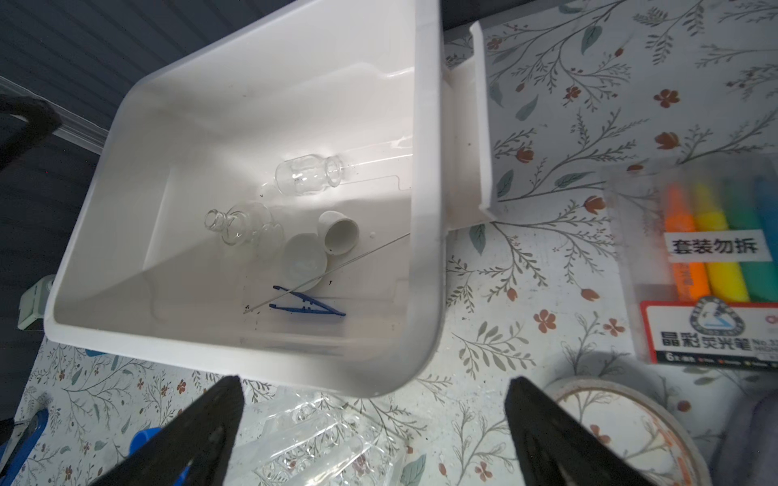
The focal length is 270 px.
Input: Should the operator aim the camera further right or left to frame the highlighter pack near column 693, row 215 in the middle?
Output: Right
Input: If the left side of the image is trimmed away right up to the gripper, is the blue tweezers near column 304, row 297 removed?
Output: Yes
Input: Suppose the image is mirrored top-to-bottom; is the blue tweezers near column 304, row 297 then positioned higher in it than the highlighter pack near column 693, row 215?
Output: Yes
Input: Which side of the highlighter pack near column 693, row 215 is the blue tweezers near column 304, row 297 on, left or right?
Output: Left
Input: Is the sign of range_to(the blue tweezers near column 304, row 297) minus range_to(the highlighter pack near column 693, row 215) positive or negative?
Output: Positive
